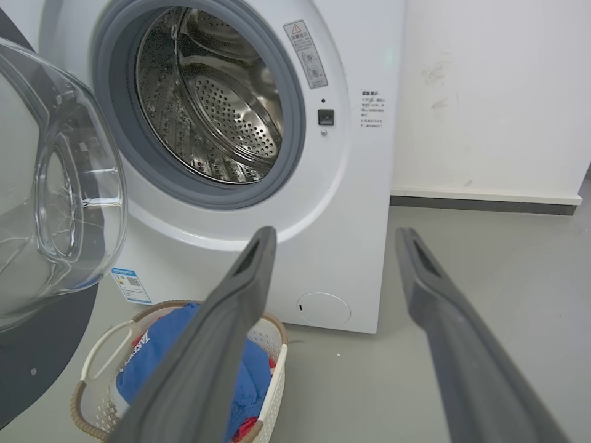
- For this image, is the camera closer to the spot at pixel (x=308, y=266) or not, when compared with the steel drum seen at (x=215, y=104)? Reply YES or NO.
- YES.
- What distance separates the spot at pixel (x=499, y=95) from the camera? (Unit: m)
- Approximately 0.81 m.
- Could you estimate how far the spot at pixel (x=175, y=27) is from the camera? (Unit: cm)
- 74 cm.
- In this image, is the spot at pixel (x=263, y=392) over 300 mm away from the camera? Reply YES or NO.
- YES.
